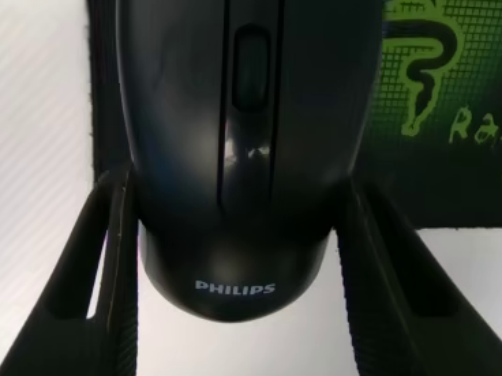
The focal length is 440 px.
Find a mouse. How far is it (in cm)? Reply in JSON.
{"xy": [251, 26], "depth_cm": 9.1}
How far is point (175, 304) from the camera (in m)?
0.126
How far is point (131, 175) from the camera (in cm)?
11.9
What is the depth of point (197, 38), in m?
0.093
